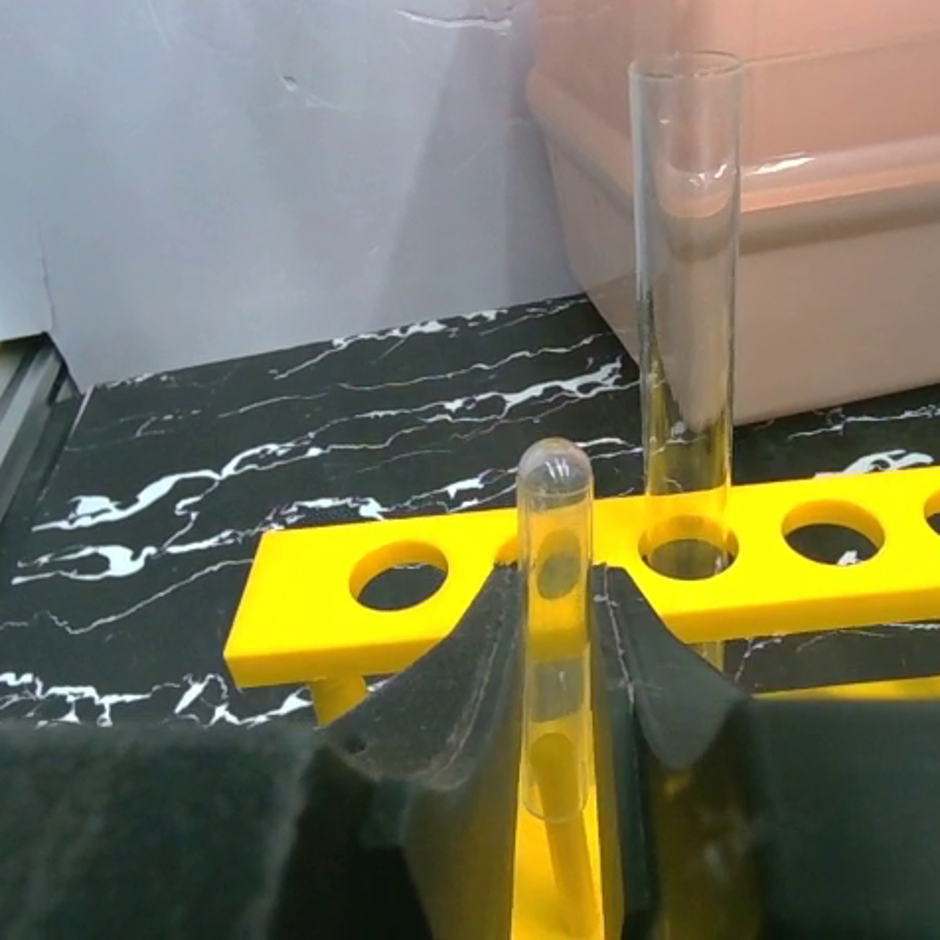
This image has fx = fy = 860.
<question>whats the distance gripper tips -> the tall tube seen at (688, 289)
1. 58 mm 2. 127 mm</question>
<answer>1</answer>
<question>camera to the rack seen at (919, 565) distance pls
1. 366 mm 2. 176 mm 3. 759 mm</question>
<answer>2</answer>
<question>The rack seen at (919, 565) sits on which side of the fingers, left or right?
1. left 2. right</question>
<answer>2</answer>
